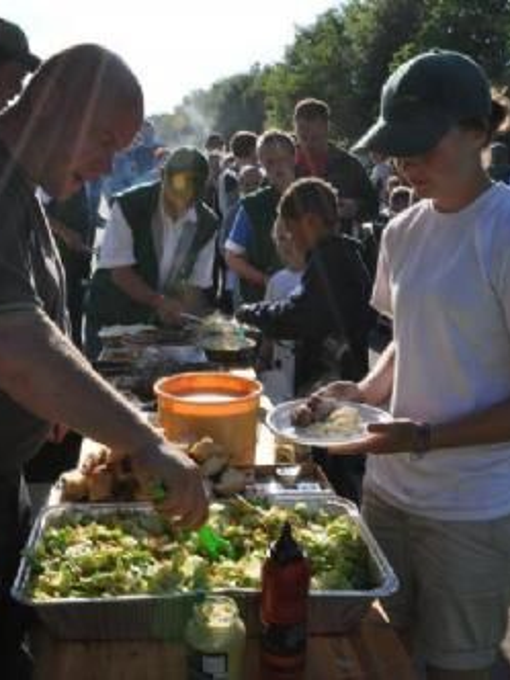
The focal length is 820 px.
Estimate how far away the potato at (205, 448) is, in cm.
225.0
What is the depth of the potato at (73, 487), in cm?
218.9
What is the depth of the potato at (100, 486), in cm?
216.6
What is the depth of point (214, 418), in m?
2.37
